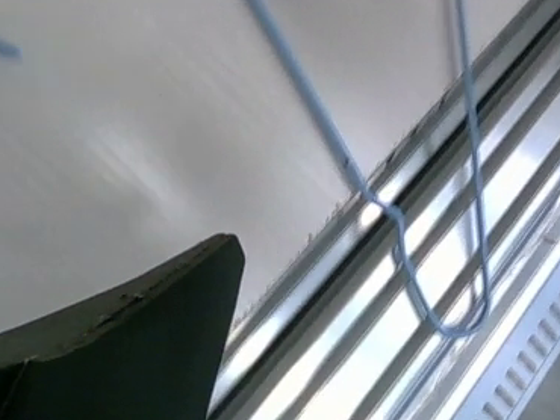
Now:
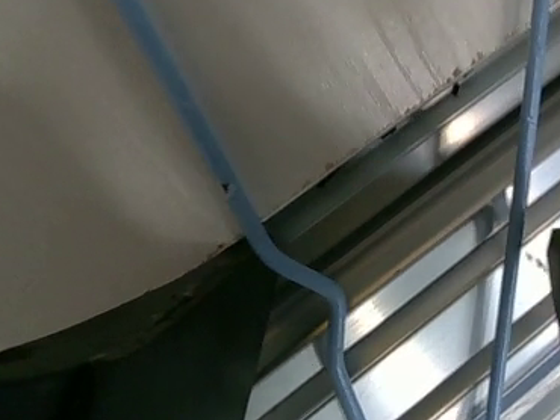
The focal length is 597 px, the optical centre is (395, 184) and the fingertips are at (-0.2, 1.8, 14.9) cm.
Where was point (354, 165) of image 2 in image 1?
[392, 162]
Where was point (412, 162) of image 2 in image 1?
[417, 157]
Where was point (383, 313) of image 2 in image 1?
[419, 238]
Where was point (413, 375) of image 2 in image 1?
[441, 273]
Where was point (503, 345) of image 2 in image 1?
[484, 252]
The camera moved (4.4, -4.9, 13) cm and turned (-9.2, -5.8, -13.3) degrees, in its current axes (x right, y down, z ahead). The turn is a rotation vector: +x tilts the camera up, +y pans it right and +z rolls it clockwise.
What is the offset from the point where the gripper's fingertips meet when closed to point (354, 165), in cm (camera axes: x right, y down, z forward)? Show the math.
Match in image 1: (392, 162)
Lens distortion: small
With the camera's turn undone = (392, 162) rotated by (9.2, 5.8, 13.3) degrees = (469, 72)
Parallax in x = 469 - 354 = 115 px
Pixels from centre = 469 - 395 = 74 px
Depth = (focal length · move right - pixels from centre · move ahead) / parallax = (597 · 4.4 - 74 · 13) / 115 = (2626.8 - 962) / 115 = 1664.8 / 115 = 14.5 cm
Right of the camera = (x - centre x) · depth / focal length = (354 - 395) · 14.5 / 597 = -1.0 cm
Down from the camera = (y - centre y) · depth / focal length = (165 - 184) · 14.5 / 597 = -0.5 cm
Offset = (right, down, depth) - fingertips = (-1.0, -0.5, 14.5) - (-0.2, 1.8, 14.9) = (-0.8, -2.3, -0.4) cm
Between the fingers? maybe
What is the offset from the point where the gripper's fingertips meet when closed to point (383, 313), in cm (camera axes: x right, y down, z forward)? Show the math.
Match in image 1: (419, 238)
Lens distortion: small
With the camera's turn undone = (419, 238) rotated by (9.2, 5.8, 13.3) degrees = (477, 154)
Parallax in y = 154 - 313 = -159 px
Pixels from centre = 154 - 184 = -30 px
Depth = (focal length · move down - pixels from centre · move ahead) / parallax = (597 · (-4.9) - (-30) · 13) / (-159) = (-2925.3 - (-390)) / (-159) = -2535.3 / (-159) = 15.9 cm
Right of the camera = (x - centre x) · depth / focal length = (383 - 395) · 15.9 / 597 = -0.3 cm
Down from the camera = (y - centre y) · depth / focal length = (313 - 184) · 15.9 / 597 = 3.4 cm
Offset = (right, down, depth) - fingertips = (-0.3, 3.4, 15.9) - (-0.2, 1.8, 14.9) = (-0.1, 1.6, 1.0) cm
Between the fingers? no
